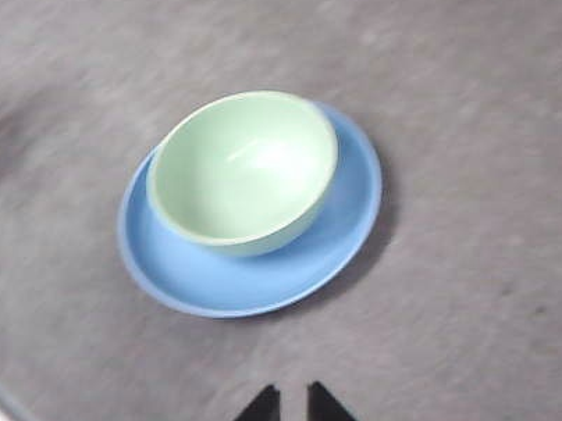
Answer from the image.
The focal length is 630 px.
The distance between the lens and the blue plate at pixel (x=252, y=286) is 45.0 cm.
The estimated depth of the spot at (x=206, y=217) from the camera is 47.8 cm.
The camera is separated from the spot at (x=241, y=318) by 44.5 cm.
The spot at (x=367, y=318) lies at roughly 42.4 cm from the camera.
